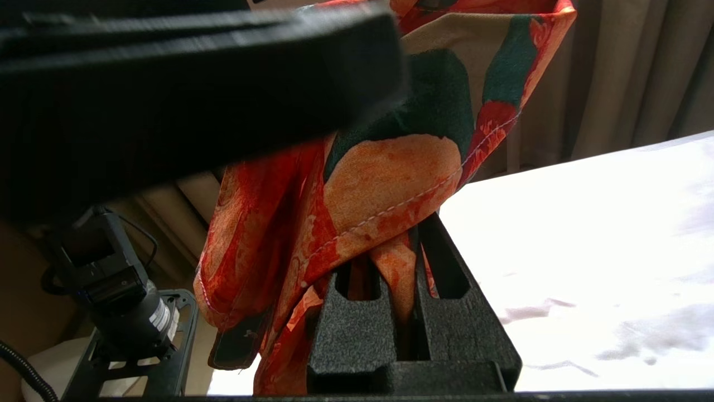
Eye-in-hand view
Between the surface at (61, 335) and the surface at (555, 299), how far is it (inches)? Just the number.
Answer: 69.6
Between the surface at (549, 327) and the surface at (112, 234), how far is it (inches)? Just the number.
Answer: 21.0
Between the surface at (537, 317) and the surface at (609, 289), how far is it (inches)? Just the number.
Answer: 3.7
